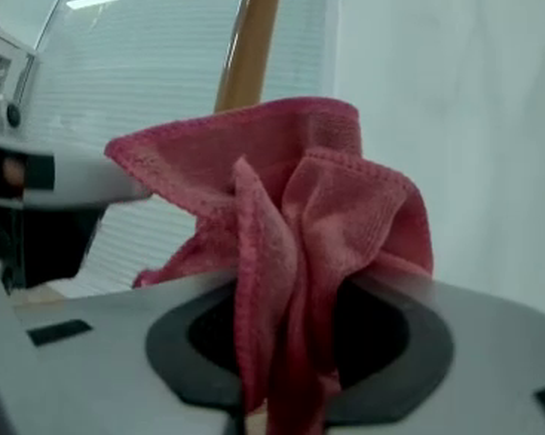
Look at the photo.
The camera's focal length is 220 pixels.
The surface at (232, 165) closer than 66 mm to the lens?
nope
Estimate the camera's range to the surface at (219, 140).
99 mm
How much distance separates the camera from the pink cloth at pixel (302, 218)?
100 mm
